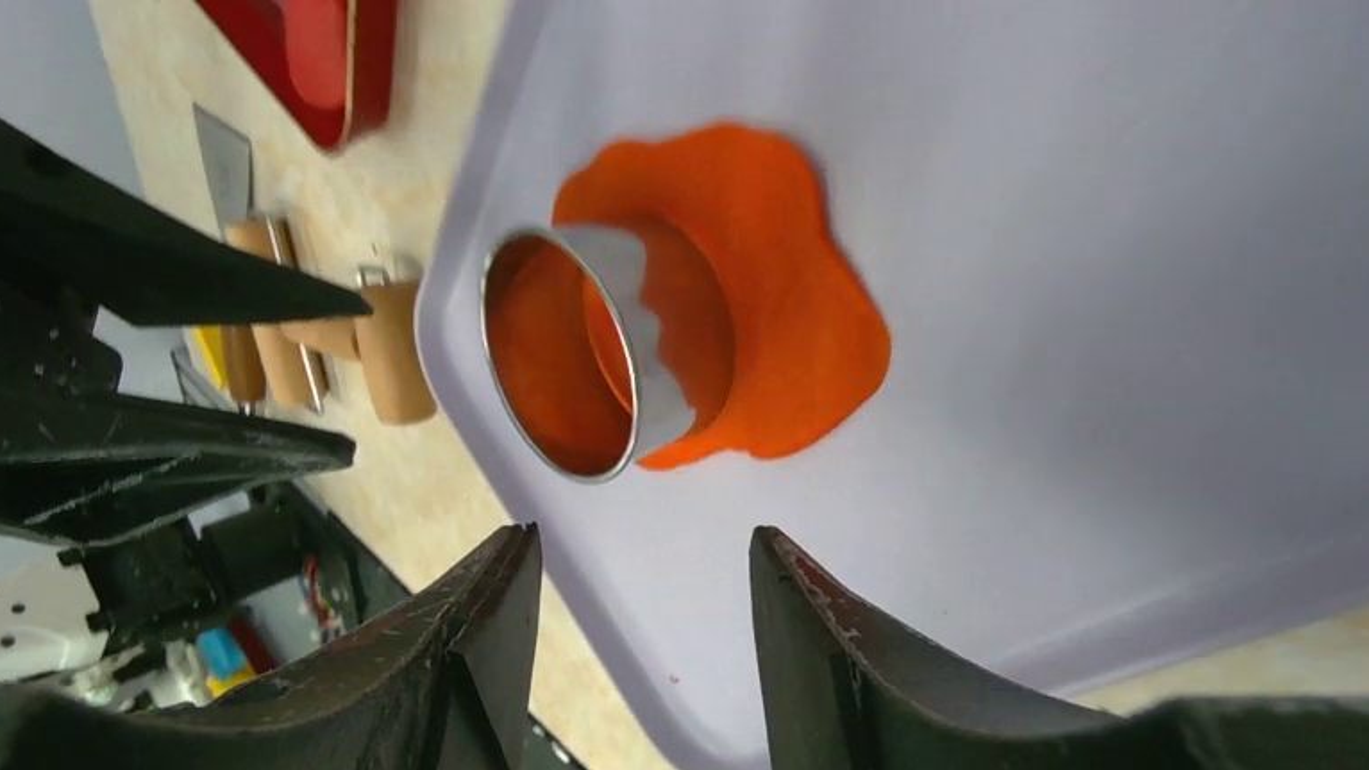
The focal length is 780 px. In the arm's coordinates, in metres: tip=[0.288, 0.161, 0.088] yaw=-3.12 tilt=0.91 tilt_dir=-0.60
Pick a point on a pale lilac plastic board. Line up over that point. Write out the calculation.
Pale lilac plastic board: at (1110, 492)
Spot straight below the gripper: (852, 440)
Error right in the picture ≈ 0.060 m
Error up in the picture ≈ 0.007 m, ignoring height (the point only appears below the landing spot because of the viewpoint)
Picture right, in the arm's axes = (cos(yaw), sin(yaw)) = (cos(-3.12), sin(-3.12)) = (-1.000, -0.022)
Picture up, in the arm's axes = (-sin(yaw), cos(yaw)) = (0.022, -1.000)
Move = error right × picture right + error up × picture up = 0.060 × (-1.000, -0.022) + 0.007 × (0.022, -1.000) = (-0.060, -0.008) m
Target = tip + move = (0.288, 0.161) + (-0.060, -0.008) = (0.228, 0.153) m
Length of the move = √((-0.060)² + (-0.008)²) = 0.061 m
Already lined up (within 0.02 m)? 0.061 ≥ 0.02, so no
